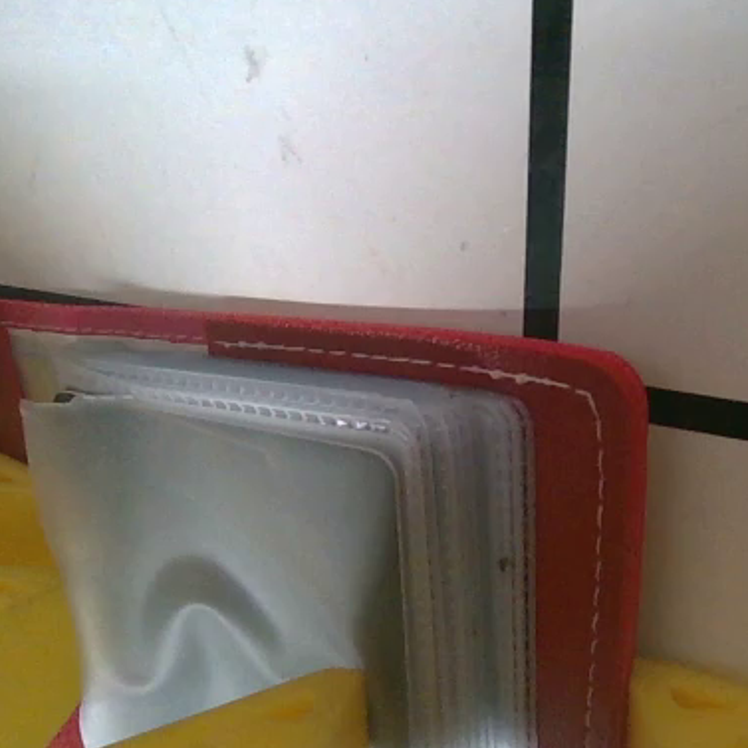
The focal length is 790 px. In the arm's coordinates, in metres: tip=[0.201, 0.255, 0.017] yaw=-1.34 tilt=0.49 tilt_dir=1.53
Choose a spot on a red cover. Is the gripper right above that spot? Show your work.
Red cover: pixel (602, 528)
Going straight down, the gripper lands at: (488, 704)
Gap right in the image ≈ 0.012 m
Gap up in the image ≈ 0.026 m
Image right, in the arm's axes = (cos(yaw), sin(yaw)) = (cos(-1.34), sin(-1.34)) = (0.229, -0.973)
Image up, in the arm's axes = (-sin(yaw), cos(yaw)) = (0.973, 0.229)
Move = gap right × image right + gap up × image up = 0.012 × (0.229, -0.973) + 0.026 × (0.973, 0.229) = (0.028, -0.006) m
Goal = tip + move = (0.201, 0.255) + (0.028, -0.006) = (0.229, 0.249) m
Length of the move = √(0.028² + (-0.006)²) = 0.029 m
Lined up (within 0.02 m)? 0.029 ≥ 0.02, so no
